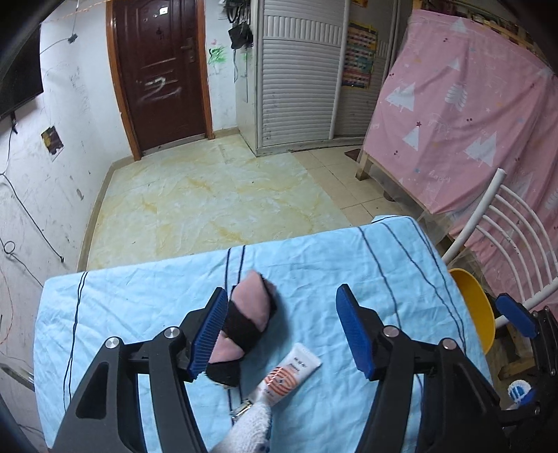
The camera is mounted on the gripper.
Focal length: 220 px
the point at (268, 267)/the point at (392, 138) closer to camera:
the point at (268, 267)
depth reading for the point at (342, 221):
1.33 metres
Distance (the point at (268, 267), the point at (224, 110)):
2.19 metres
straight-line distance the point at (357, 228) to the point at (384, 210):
1.35 metres
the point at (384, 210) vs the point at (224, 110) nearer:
the point at (384, 210)
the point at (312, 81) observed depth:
1.38 metres
